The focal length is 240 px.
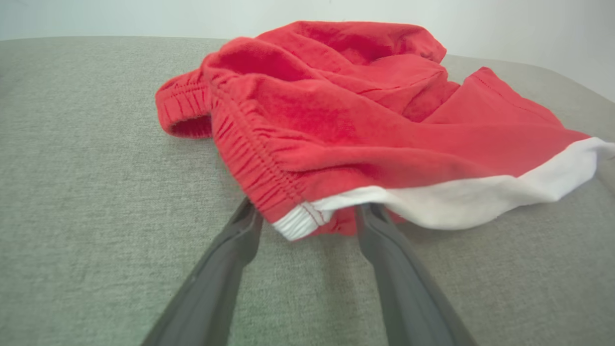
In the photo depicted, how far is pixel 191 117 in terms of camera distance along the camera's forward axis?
0.440 feet

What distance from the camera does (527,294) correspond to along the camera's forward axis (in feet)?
0.429

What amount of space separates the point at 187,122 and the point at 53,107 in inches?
4.66

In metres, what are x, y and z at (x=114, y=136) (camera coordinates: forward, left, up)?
(0.161, 0.131, 0.025)

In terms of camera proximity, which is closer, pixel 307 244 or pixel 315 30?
pixel 307 244

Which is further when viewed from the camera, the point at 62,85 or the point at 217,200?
the point at 62,85

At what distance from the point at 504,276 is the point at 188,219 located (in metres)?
0.185

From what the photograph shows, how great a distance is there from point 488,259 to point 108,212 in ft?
0.722

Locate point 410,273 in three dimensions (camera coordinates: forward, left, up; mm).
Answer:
(67, -30, -29)

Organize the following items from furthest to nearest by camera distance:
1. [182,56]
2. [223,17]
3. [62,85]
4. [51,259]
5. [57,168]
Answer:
[223,17] → [182,56] → [62,85] → [57,168] → [51,259]

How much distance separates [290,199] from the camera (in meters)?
0.096

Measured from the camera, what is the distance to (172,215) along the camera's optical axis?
0.424 ft

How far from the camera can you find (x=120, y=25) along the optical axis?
46.5cm

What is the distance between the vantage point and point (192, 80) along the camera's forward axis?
133mm

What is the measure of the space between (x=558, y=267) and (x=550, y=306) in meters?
0.032

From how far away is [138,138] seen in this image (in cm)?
16.2

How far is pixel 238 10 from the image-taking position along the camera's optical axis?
49.2 cm

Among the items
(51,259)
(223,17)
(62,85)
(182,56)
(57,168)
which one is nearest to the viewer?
(51,259)

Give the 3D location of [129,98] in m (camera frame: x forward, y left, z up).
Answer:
(0.194, 0.145, 0.061)

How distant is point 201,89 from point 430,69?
0.189 meters

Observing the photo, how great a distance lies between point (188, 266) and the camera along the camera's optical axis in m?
0.114

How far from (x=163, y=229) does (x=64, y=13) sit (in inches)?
23.28
